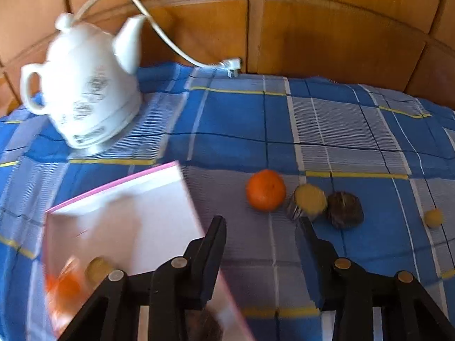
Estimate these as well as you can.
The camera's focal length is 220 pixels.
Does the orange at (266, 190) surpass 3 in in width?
Nope
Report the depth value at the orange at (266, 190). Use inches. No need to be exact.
8 in
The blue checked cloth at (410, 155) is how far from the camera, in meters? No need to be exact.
0.29 m
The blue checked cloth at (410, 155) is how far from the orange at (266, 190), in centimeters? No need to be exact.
26 cm
